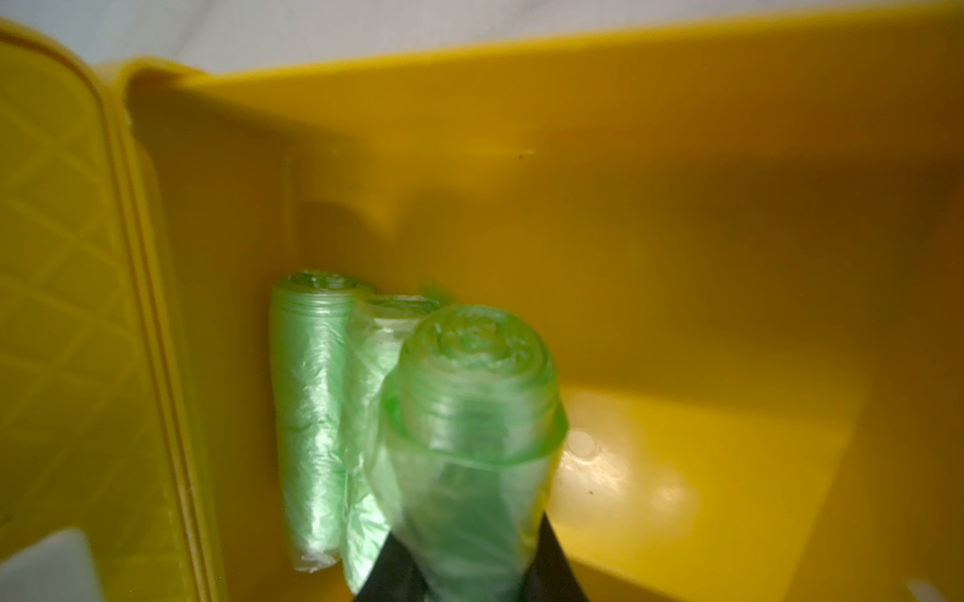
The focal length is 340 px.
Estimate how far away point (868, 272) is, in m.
0.081
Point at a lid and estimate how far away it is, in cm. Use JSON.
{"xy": [95, 467], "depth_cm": 6.8}
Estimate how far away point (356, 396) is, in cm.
10.3
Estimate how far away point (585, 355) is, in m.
0.112
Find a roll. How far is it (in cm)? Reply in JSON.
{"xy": [313, 297], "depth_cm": 11.0}
